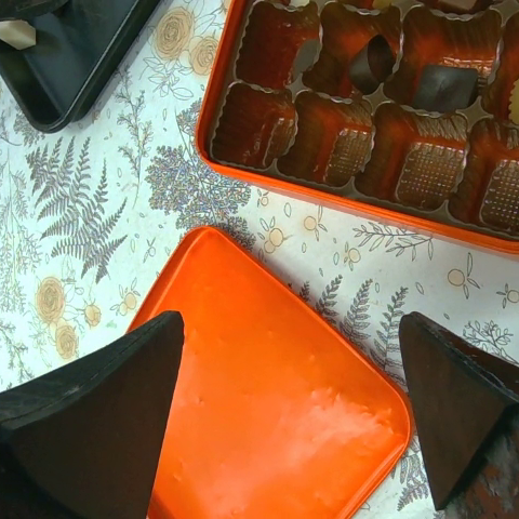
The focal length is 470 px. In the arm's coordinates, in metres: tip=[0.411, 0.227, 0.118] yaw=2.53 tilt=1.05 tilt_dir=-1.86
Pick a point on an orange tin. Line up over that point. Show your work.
Orange tin: pixel (471, 177)
Where the gripper would land: (395, 316)
Error right in the picture ≈ 0.044 m
Error up in the picture ≈ 0.060 m
Picture right, in the arm's axes = (cos(yaw), sin(yaw)) = (cos(2.53), sin(2.53)) = (-0.819, 0.574)
Picture up, in the arm's axes = (-sin(yaw), cos(yaw)) = (-0.574, -0.819)
Move = error right · picture right + error up · picture up = 0.044 · (-0.819, 0.574) + 0.060 · (-0.574, -0.819) = (-0.070, -0.024) m
Target = tip + move = (0.411, 0.227) + (-0.070, -0.024) = (0.341, 0.203) m
Distance to move = √((-0.070)² + (-0.024)²) = 0.074 m
Already lined up (within 0.02 m)? 0.074 ≥ 0.02, so no
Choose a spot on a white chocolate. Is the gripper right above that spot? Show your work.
White chocolate: pixel (13, 31)
Where the gripper would land: (395, 316)
Error right in the picture ≈ -0.332 m
Error up in the picture ≈ 0.249 m
Picture right, in the arm's axes = (cos(yaw), sin(yaw)) = (cos(2.53), sin(2.53)) = (-0.819, 0.574)
Picture up, in the arm's axes = (-sin(yaw), cos(yaw)) = (-0.574, -0.819)
Move = error right · picture right + error up · picture up = -0.332 · (-0.819, 0.574) + 0.249 · (-0.574, -0.819) = (0.129, -0.394) m
Target = tip + move = (0.411, 0.227) + (0.129, -0.394) = (0.540, -0.167) m
Distance to move = √(0.129² + (-0.394)²) = 0.415 m
Lined up (within 0.02 m)? 0.415 ≥ 0.02, so no
